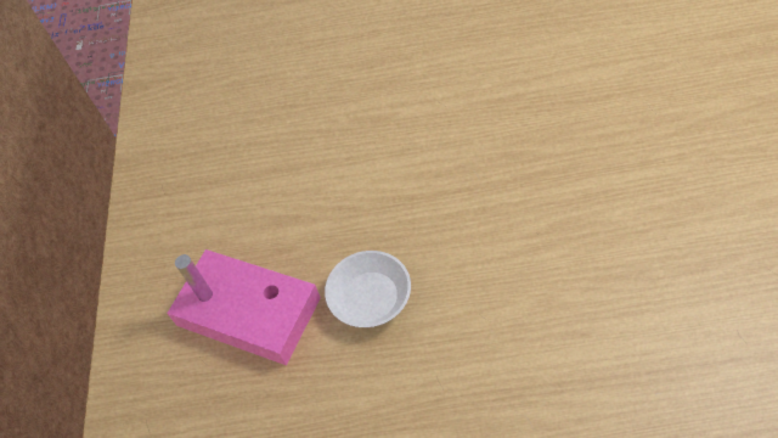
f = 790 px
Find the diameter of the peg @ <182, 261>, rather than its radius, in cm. 1.5
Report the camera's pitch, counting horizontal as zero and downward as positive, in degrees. 56
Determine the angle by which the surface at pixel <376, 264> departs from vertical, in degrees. 38
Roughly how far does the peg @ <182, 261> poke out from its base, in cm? 6.7
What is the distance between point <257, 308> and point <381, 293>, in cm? 12.4
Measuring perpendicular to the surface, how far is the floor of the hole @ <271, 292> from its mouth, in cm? 1.8
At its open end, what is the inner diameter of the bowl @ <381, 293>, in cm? 8.0
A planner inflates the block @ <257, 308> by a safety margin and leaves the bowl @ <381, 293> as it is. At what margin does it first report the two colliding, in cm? 0.9
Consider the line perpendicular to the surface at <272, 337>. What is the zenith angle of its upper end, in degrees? 0
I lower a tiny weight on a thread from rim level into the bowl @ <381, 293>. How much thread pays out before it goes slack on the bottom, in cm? 1.7
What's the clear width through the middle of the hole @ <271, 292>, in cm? 1.6
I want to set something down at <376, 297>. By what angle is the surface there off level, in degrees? 0
